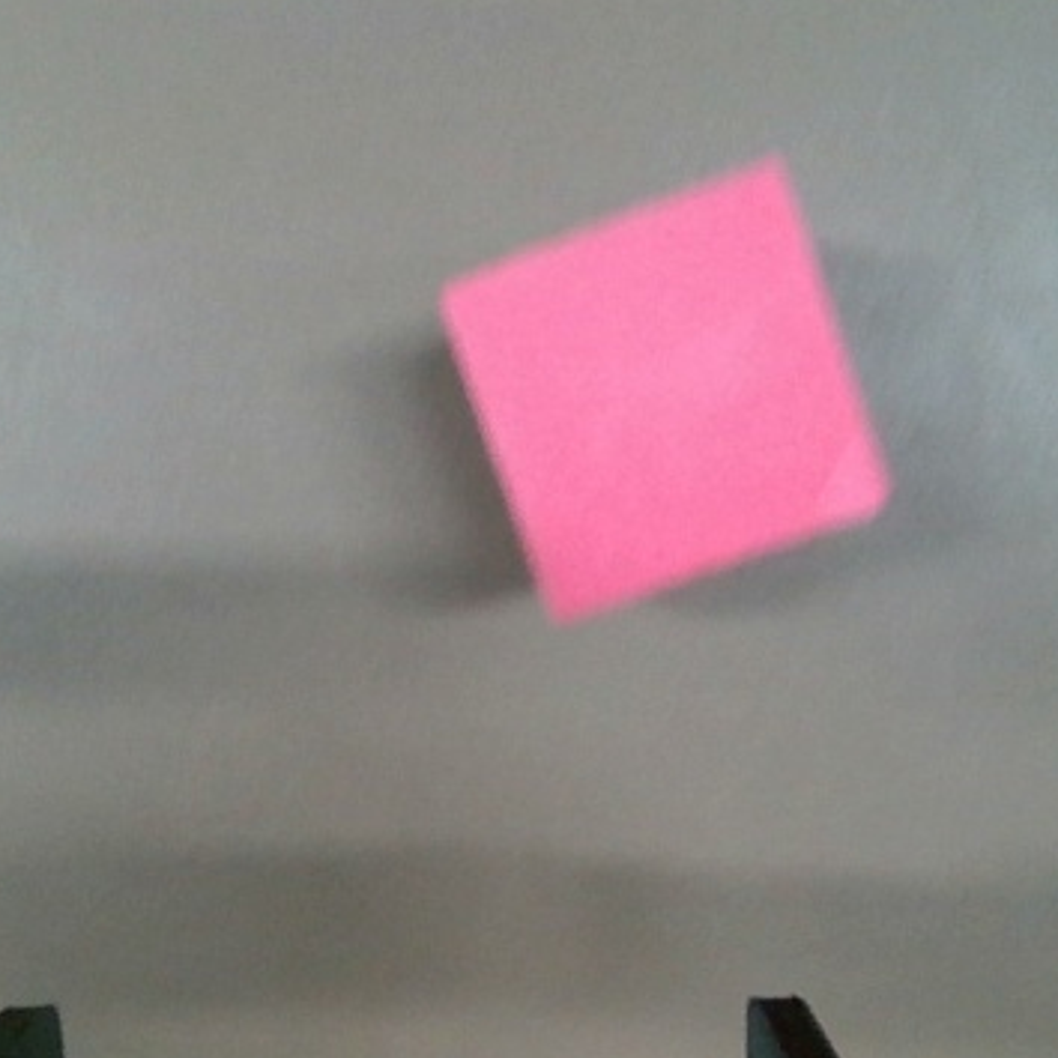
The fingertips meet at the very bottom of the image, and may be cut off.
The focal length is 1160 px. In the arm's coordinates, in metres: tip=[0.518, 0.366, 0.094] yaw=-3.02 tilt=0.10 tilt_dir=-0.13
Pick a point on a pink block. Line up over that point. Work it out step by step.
Pink block: at (653, 366)
Going straight down, the gripper lands at: (477, 816)
Gap right in the image ≈ 0.037 m
Gap up in the image ≈ 0.094 m
Image right, in the arm's axes = (cos(yaw), sin(yaw)) = (cos(-3.02), sin(-3.02)) = (-0.993, -0.121)
Image up, in the arm's axes = (-sin(yaw), cos(yaw)) = (0.121, -0.993)
Move = gap right × image right + gap up × image up = 0.037 × (-0.993, -0.121) + 0.094 × (0.121, -0.993) = (-0.025, -0.098) m
Target = tip + move = (0.518, 0.366) + (-0.025, -0.098) = (0.493, 0.268) m
Length of the move = √((-0.025)² + (-0.098)²) = 0.101 m
Lined up to begin with (within 0.02 m)? 0.101 ≥ 0.02, so no
